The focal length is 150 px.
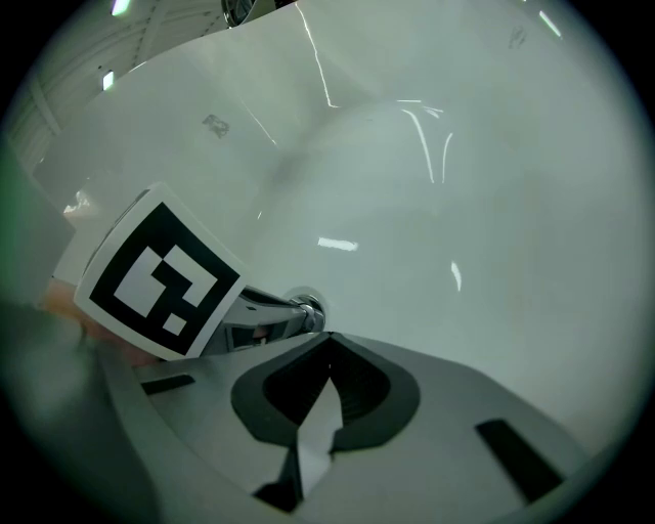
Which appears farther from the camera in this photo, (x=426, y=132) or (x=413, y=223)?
(x=426, y=132)

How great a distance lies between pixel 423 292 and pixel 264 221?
304 mm

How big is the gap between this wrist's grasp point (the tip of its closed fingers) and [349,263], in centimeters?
11.5

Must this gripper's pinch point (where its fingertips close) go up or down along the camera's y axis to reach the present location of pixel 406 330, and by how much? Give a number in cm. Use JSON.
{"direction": "down", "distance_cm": 2.2}

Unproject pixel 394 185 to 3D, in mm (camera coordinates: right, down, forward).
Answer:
(107, -120, 228)

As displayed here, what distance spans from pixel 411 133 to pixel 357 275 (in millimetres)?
347

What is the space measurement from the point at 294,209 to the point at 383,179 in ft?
0.567

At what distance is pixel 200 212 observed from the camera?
0.232 meters

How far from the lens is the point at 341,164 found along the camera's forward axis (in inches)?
11.77

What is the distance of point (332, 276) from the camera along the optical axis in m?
0.207

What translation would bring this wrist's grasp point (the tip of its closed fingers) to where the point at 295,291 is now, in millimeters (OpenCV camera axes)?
(-42, -7, 111)

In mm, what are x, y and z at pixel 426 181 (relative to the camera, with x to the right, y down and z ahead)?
(154, -124, 207)

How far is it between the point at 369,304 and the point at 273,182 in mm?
353

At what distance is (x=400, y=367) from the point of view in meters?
0.060

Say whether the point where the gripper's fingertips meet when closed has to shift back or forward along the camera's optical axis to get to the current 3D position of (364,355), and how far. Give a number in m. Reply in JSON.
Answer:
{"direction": "back", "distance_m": 0.034}

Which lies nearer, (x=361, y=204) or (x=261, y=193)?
(x=361, y=204)

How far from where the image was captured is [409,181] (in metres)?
0.220

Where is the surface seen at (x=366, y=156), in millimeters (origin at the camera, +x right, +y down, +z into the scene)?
(79, -215, 283)

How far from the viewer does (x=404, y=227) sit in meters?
0.193

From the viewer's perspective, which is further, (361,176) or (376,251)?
(361,176)

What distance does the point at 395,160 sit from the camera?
9.87 inches

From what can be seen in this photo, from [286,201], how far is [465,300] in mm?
339

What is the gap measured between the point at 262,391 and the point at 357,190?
277 mm

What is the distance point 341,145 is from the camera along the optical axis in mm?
330

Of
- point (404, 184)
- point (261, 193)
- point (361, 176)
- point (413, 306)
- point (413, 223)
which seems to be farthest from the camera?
point (261, 193)

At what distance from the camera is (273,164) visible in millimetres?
354

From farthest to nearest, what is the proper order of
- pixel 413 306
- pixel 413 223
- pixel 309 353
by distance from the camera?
1. pixel 413 223
2. pixel 413 306
3. pixel 309 353
